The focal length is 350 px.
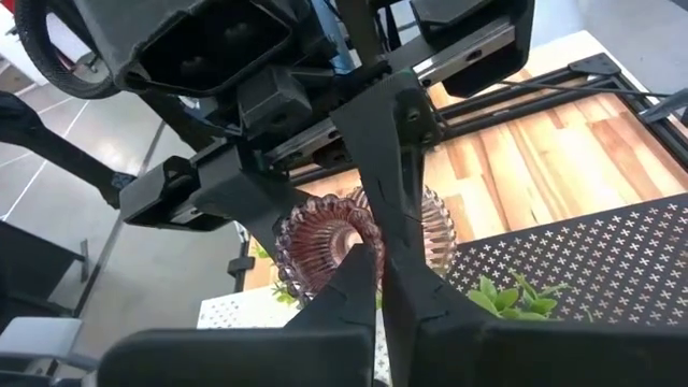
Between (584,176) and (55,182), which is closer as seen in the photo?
(584,176)

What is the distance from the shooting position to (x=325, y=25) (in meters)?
0.125

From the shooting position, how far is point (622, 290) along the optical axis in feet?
1.038

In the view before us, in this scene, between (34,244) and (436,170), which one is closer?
(436,170)

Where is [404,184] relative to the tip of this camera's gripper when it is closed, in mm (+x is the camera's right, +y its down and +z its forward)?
(12, -22, 15)

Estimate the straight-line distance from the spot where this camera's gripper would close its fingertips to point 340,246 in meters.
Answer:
0.017

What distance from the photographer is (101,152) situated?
323.5 cm

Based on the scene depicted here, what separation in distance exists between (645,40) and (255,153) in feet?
7.513

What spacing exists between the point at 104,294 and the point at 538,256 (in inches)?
94.85

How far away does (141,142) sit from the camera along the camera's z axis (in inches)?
118.81

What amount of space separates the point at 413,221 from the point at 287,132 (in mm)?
63

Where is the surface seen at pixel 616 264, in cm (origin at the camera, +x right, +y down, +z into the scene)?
(26.3, 6.7, 32.9)

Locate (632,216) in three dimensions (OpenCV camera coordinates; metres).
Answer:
(0.294, 0.021, 0.348)

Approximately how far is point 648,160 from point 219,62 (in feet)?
2.071

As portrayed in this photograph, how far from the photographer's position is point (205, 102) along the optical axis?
0.437 feet

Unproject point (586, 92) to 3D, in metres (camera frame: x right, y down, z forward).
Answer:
(0.432, -0.180, 0.608)

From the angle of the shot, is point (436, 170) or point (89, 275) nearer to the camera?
point (436, 170)

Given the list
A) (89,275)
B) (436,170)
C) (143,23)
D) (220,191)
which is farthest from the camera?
(89,275)

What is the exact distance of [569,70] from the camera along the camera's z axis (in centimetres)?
63.9

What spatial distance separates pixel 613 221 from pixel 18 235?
2.731 metres

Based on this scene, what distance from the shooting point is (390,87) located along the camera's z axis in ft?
0.375

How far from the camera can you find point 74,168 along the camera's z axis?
62.8cm

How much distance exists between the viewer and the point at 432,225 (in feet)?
0.434

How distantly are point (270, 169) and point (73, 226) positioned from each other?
10.762ft

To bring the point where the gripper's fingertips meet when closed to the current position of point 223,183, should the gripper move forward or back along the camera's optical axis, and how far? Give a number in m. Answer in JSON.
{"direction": "forward", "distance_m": 0.024}

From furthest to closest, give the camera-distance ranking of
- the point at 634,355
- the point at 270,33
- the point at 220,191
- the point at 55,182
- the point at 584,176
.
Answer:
the point at 55,182 → the point at 584,176 → the point at 220,191 → the point at 270,33 → the point at 634,355

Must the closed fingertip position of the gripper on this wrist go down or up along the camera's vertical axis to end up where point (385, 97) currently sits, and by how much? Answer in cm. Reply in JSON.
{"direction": "up", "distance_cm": 5.1}
